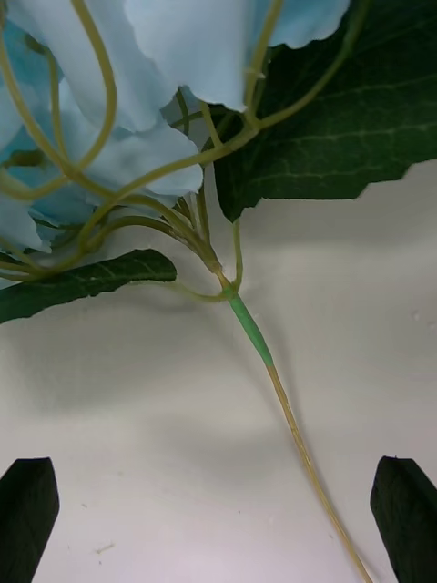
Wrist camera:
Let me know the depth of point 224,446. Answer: Maybe 15.3 cm.
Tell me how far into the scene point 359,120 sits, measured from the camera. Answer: Estimated at 6.2 cm.
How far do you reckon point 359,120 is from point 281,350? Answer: About 8.9 cm.
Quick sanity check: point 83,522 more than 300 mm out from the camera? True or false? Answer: False.
